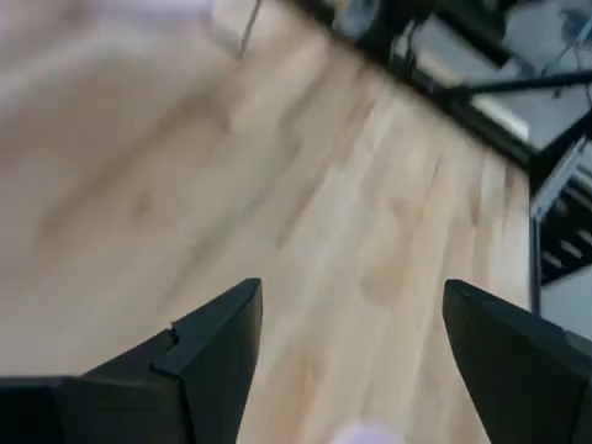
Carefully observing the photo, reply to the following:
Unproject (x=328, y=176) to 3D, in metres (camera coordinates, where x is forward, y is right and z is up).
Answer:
(0.526, 0.044, 0.059)

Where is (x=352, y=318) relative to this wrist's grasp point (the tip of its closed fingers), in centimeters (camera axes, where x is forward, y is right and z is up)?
(30.2, 4.2, -8.0)

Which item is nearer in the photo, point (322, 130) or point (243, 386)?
point (243, 386)

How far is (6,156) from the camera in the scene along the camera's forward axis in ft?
1.149

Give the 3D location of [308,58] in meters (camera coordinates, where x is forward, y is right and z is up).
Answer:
(0.687, 0.023, 0.281)

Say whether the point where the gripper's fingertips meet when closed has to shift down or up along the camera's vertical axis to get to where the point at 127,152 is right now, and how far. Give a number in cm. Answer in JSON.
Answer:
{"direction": "up", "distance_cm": 8.9}

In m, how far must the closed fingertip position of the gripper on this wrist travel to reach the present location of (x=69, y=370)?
0.255

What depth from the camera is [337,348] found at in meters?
0.382

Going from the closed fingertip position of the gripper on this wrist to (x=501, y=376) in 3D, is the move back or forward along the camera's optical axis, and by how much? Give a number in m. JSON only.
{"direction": "back", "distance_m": 0.032}

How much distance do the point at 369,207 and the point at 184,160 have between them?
0.786 feet

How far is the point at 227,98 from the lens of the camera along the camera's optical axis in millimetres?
526

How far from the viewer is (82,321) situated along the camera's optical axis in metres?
0.300

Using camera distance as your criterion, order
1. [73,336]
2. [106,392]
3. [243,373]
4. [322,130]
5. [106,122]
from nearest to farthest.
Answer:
[106,392]
[243,373]
[73,336]
[106,122]
[322,130]

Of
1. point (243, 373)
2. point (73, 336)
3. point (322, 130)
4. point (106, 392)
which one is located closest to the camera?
point (106, 392)

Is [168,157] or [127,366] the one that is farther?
[168,157]

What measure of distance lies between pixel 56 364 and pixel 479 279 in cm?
48.8

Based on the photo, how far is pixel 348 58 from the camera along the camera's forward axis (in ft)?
2.461

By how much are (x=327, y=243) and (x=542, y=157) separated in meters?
0.512

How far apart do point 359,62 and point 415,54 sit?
0.103 metres

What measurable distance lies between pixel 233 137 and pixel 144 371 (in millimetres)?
449

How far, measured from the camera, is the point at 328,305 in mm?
407

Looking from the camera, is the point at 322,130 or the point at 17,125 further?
the point at 322,130

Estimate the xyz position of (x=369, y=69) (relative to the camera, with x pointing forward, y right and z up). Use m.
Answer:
(0.754, 0.140, 0.290)

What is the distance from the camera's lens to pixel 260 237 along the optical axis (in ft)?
1.373

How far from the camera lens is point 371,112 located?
2.208 feet

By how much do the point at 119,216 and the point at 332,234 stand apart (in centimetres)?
22.6

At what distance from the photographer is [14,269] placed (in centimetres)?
30.2
